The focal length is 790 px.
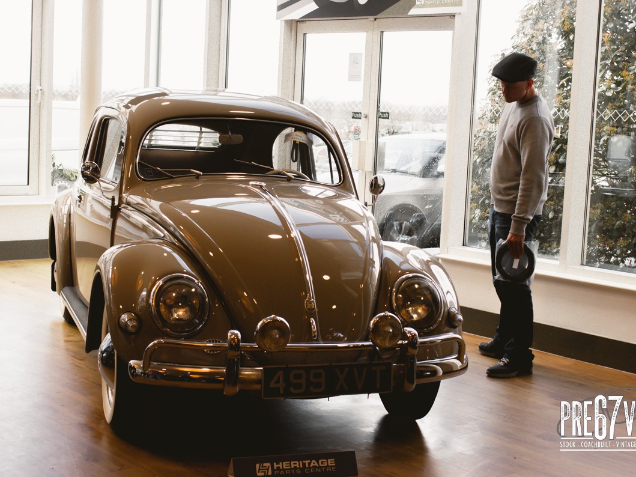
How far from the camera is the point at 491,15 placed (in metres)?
6.39

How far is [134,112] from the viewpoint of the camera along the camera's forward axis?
14.1 ft

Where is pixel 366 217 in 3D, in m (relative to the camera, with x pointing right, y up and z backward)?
(0.24, 0.10, -3.85)

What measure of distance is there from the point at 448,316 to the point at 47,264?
571 cm

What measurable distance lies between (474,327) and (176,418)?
301cm

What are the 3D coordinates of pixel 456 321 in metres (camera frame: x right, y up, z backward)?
(0.60, -0.36, -3.40)

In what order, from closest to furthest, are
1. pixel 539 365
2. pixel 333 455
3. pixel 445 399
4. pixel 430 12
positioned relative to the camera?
1. pixel 333 455
2. pixel 445 399
3. pixel 539 365
4. pixel 430 12

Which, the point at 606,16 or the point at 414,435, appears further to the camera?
the point at 606,16

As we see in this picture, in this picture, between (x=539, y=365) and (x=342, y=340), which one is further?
(x=539, y=365)

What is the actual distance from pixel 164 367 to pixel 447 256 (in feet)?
12.4

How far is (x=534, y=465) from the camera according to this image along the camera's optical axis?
3.36 metres

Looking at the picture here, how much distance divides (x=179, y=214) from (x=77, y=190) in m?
1.81

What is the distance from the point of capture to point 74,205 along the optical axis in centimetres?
503

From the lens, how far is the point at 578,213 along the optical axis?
18.4ft

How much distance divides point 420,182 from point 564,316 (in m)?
2.03

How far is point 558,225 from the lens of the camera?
584cm

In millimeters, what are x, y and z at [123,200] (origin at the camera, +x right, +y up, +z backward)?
(-989, 191, -4012)

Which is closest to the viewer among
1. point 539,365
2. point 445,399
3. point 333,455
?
point 333,455

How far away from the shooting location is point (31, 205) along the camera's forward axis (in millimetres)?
8376

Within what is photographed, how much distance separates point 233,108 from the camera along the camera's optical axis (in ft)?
14.1

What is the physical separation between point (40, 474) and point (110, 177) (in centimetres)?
191

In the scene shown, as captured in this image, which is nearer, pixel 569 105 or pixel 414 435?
pixel 414 435

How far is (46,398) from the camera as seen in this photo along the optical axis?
13.0 feet
